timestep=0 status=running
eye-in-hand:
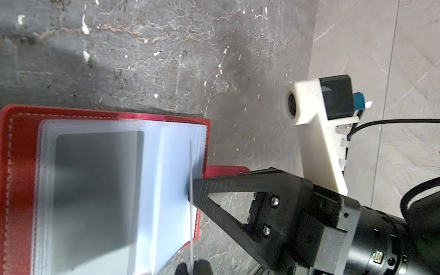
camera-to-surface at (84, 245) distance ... 12.1 cm.
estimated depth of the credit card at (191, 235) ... 20.0 cm.
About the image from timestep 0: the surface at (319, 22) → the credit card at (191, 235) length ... 72.3 cm.
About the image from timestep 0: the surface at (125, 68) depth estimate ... 14.2 cm.
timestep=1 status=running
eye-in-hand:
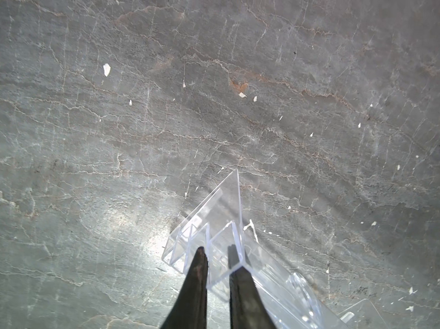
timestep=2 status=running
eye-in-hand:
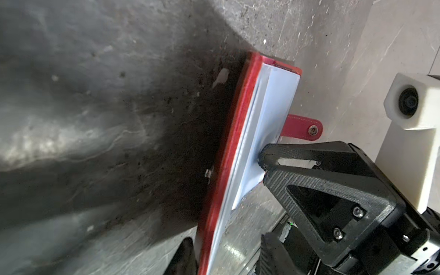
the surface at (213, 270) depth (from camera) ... 22.3 cm.
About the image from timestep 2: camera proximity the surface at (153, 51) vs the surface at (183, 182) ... The surface at (153, 51).
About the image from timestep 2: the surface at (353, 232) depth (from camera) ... 17.1 cm.
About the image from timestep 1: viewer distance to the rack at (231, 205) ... 20.2 cm.
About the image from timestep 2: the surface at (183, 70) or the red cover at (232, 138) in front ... The surface at (183, 70).
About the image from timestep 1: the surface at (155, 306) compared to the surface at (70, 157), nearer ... The surface at (70, 157).
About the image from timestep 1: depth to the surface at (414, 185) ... 22.6 cm.
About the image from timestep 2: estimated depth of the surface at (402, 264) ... 16.2 cm.
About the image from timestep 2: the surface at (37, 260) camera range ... 7.6 cm.
